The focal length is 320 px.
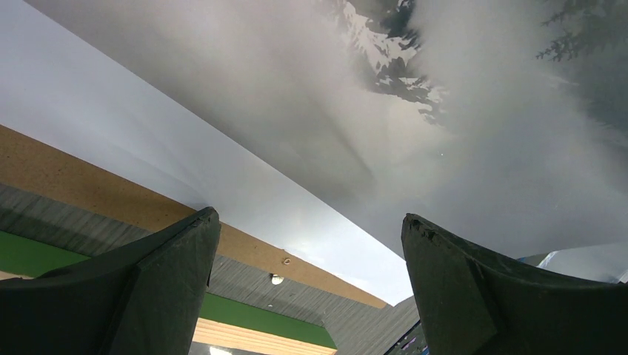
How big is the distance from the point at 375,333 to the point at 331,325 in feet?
0.203

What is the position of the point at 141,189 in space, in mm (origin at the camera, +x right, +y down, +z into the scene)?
(-70, 5, 129)

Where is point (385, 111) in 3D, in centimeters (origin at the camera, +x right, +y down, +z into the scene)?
(3.6, -3.4, 16.3)

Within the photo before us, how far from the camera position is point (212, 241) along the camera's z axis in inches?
5.74

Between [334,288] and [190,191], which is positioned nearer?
[190,191]

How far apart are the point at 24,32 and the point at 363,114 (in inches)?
5.04

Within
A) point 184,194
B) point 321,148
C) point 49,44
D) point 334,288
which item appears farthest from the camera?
point 334,288

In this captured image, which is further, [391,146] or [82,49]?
[391,146]

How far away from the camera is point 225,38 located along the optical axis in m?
0.116

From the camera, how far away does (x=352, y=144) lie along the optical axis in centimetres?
16.5

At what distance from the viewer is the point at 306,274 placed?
7.84 inches

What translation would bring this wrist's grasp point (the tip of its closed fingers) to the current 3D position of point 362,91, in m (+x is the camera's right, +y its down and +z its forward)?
(0.026, -0.060, 0.003)

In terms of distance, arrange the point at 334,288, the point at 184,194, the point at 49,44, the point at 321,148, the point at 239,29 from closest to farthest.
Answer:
1. the point at 49,44
2. the point at 239,29
3. the point at 184,194
4. the point at 321,148
5. the point at 334,288

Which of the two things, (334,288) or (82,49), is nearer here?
(82,49)

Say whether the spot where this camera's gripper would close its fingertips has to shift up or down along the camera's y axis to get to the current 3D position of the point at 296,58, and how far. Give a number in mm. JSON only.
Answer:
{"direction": "up", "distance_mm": 68}

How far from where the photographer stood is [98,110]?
10.9 centimetres

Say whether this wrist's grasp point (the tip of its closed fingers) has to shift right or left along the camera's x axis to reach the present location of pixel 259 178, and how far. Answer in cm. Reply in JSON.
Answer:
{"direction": "left", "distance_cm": 2.2}

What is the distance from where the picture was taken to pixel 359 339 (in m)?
0.277

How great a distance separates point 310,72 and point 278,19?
0.025m

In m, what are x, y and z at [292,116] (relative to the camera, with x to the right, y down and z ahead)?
(-0.009, -0.028, 0.143)

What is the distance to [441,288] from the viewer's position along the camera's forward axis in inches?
3.95

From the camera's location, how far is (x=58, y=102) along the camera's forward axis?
0.103m

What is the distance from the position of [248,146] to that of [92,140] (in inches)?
2.26

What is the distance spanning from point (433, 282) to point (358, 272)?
4.65 inches

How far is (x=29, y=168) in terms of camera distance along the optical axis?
10.8cm

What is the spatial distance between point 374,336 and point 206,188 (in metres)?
0.225

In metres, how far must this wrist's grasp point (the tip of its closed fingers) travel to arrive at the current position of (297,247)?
0.041
